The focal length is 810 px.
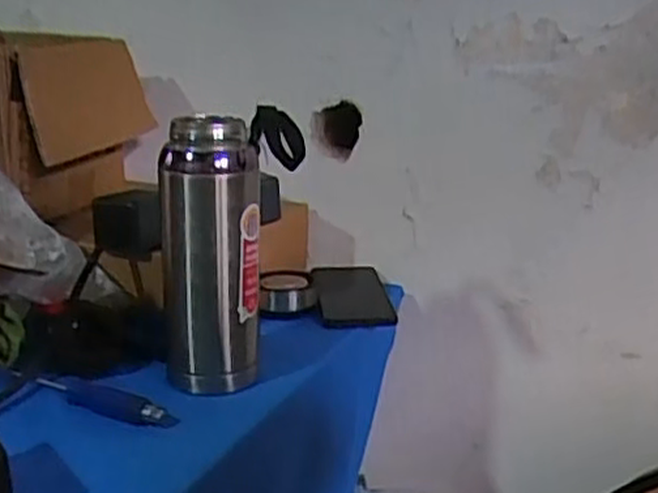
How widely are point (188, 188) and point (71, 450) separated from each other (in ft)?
0.680

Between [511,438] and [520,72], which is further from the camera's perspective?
[511,438]

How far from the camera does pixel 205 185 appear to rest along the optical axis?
2.029 feet

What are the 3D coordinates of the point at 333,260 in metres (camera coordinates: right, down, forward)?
(0.005, 0.016, 0.940)

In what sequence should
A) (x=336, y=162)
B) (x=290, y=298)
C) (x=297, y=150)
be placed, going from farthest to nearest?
(x=336, y=162) → (x=290, y=298) → (x=297, y=150)

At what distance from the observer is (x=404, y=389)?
93.3cm

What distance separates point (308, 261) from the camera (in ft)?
3.147

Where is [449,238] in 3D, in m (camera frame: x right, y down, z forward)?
(0.137, -0.010, 0.911)

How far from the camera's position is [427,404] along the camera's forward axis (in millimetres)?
927

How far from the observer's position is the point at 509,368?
35.36 inches

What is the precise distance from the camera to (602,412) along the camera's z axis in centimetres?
89.0

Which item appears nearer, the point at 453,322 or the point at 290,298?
the point at 290,298

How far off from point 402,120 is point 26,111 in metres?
0.402

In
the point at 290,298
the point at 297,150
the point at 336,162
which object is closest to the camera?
the point at 297,150

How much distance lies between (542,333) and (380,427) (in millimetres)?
222

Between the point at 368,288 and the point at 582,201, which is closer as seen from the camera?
the point at 582,201

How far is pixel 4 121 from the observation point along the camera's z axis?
2.555 feet

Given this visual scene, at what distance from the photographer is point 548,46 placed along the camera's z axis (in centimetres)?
79.8

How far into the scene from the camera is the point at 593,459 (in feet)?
3.022

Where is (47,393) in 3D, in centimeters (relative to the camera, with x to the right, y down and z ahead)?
(-22.3, 11.7, 64.6)

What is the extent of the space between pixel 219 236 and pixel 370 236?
1.095 ft

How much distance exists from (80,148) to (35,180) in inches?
9.46

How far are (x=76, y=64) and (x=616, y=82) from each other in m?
0.598
